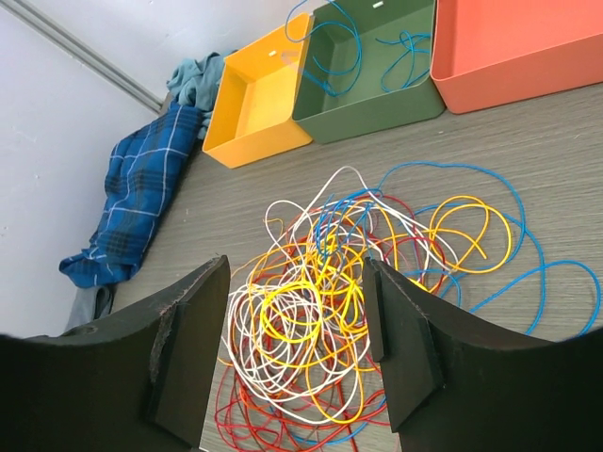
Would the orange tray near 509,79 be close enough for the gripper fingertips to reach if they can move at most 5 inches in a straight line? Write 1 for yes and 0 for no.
0
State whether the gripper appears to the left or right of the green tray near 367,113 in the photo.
left
